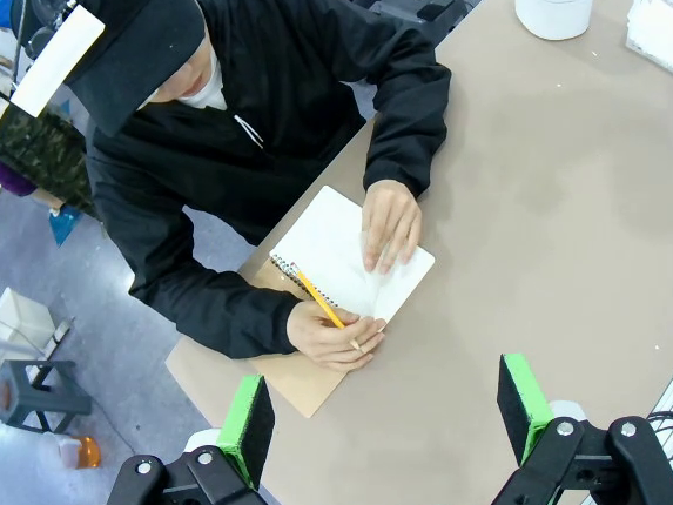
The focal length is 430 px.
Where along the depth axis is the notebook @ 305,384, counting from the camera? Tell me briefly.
Approximately 572 mm.
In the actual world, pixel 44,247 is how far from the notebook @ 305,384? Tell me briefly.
Looks like 2382 mm.
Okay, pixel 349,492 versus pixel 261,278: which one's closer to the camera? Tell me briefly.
Going with pixel 349,492.
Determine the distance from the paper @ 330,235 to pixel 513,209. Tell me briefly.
About 267 mm apart.
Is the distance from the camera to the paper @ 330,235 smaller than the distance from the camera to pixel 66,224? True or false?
true
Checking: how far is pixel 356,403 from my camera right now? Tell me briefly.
Depth: 544 mm.
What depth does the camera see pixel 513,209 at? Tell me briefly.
553 mm, roughly.
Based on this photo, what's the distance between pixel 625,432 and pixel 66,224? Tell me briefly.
Straight line: 2547 mm.
